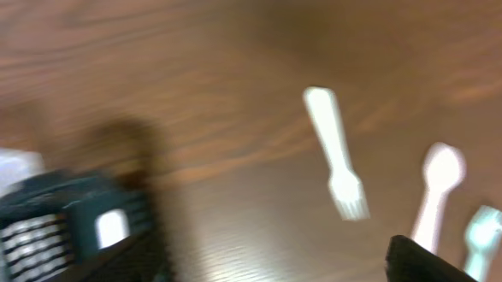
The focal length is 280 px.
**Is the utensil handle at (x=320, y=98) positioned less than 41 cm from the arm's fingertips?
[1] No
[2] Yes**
2

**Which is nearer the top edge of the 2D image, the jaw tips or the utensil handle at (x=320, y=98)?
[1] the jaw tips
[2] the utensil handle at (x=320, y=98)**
2

